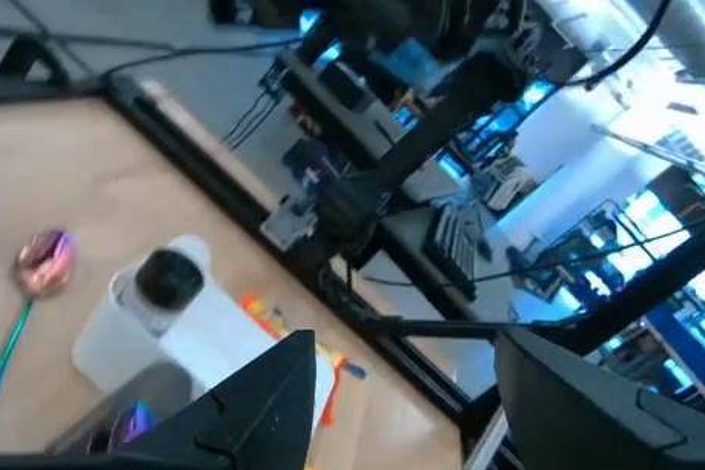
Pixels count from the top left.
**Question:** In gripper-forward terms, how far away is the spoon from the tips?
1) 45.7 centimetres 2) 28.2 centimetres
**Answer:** 2)

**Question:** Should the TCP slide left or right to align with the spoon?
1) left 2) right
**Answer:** 1)

